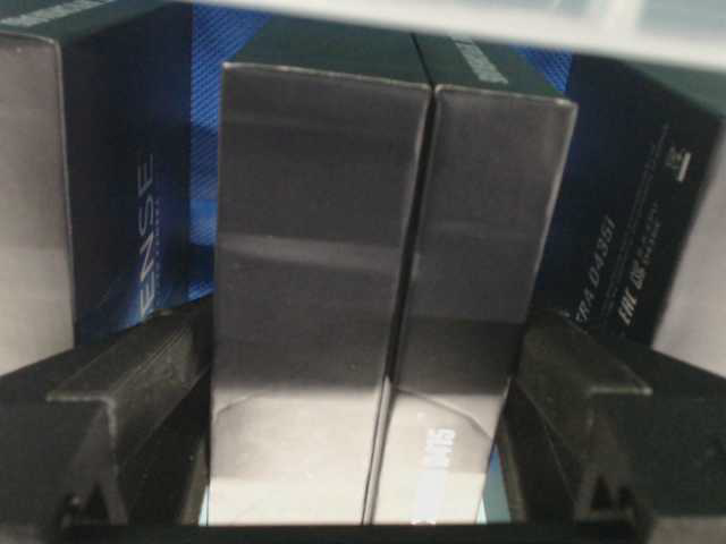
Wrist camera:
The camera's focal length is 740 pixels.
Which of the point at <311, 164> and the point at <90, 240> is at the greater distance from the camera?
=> The point at <90, 240>
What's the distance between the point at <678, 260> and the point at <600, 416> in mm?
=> 46 mm
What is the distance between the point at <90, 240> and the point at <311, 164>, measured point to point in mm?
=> 53 mm
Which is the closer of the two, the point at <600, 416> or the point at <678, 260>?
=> The point at <600, 416>
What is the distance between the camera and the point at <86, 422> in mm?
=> 85 mm
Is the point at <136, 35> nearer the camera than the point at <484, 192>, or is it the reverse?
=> The point at <484, 192>
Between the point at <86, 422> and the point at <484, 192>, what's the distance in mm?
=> 64 mm
